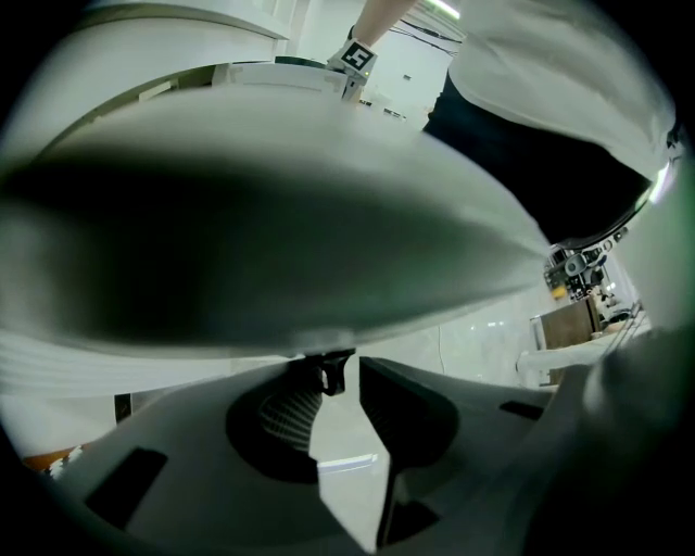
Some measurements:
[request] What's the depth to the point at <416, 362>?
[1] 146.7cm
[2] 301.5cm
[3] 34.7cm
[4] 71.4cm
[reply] 4
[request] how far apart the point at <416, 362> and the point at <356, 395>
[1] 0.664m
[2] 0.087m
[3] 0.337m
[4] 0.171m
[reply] 3
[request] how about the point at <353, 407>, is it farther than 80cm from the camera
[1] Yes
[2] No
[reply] 2
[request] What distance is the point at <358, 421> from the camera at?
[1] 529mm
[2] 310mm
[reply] 1
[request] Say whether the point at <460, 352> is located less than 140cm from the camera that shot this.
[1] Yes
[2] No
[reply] 1
